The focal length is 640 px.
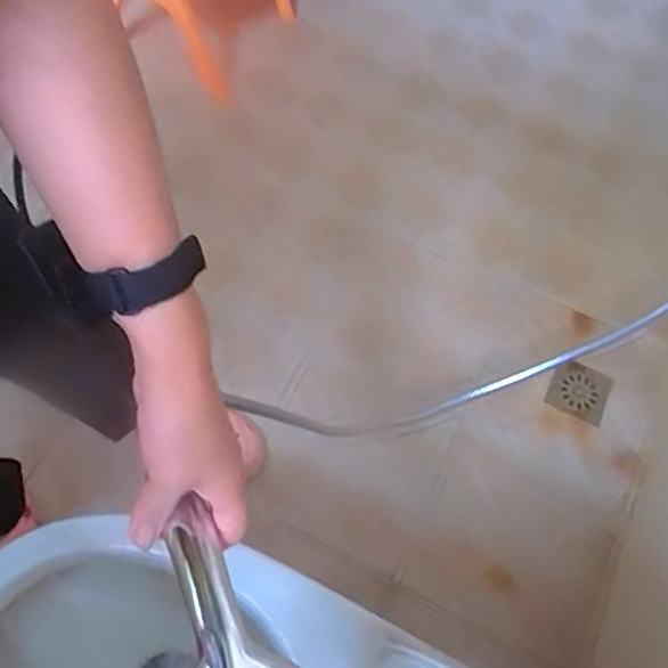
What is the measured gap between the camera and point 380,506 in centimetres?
109.3

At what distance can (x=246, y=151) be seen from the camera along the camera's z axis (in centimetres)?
136.6

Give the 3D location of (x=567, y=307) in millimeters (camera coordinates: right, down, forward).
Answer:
(449, -52, 1233)

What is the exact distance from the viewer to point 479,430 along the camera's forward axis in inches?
45.63

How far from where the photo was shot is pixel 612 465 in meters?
1.102

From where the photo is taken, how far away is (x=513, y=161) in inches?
56.15

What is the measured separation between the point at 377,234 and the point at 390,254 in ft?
0.173

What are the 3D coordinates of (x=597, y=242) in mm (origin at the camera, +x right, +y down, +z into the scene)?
(537, -187, 1303)

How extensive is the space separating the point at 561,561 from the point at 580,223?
680 millimetres

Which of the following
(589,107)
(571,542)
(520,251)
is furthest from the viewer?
(589,107)

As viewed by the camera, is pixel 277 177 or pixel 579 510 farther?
pixel 277 177

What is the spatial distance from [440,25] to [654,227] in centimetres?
78.2

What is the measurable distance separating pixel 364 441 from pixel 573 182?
74.9 cm

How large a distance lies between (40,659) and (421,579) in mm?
563

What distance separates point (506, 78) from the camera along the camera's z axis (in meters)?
1.577

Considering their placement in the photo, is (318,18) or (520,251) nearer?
(520,251)

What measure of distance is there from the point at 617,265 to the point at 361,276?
0.502m

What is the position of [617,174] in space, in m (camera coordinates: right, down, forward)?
(0.627, -0.352, 1.419)

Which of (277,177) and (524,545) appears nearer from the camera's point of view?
(524,545)

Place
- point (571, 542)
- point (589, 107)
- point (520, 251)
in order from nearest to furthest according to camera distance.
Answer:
point (571, 542)
point (520, 251)
point (589, 107)

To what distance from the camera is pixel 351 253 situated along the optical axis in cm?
128.1

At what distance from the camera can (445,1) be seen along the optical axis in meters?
1.680

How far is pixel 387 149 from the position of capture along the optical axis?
1.438 m
